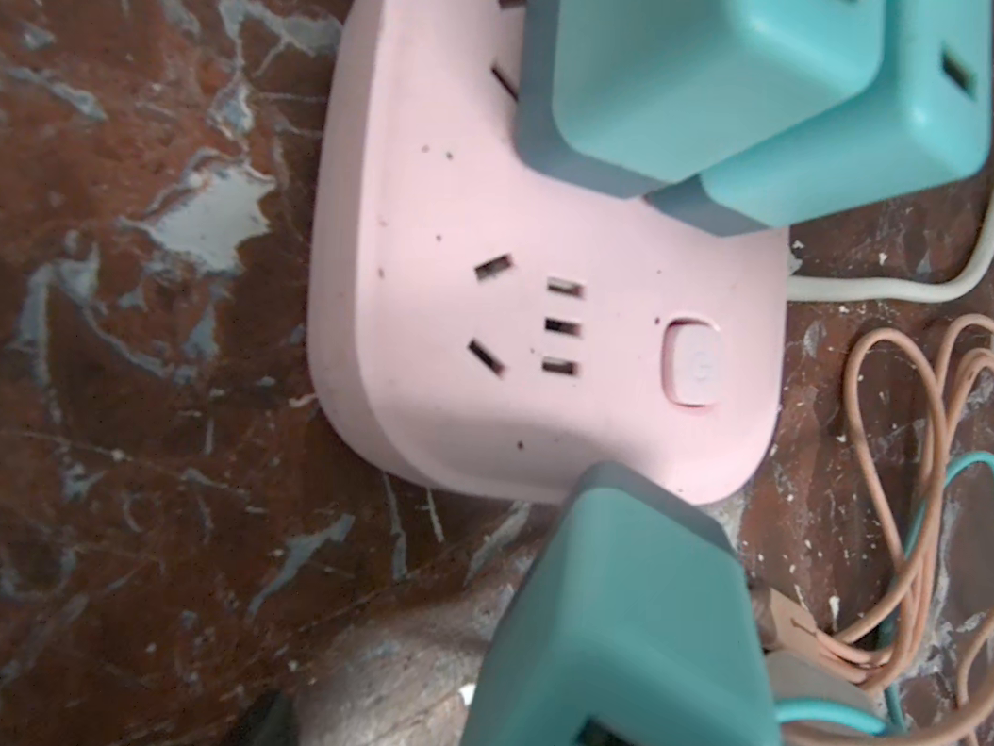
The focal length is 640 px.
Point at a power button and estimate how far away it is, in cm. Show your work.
Location: (693, 341)
Endpoints: (693, 321), (693, 406)
Size in pixels = 406 - 321 = 85 px
Actual size ≈ 1.5 cm
Distance = focal length · actual size / size in pixels = 640 · 1.5 / 85 = 11.3 cm
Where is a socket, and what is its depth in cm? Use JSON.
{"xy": [498, 294], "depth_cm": 10.1}
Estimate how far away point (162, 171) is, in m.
0.105
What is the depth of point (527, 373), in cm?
10.3
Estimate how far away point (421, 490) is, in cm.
12.5
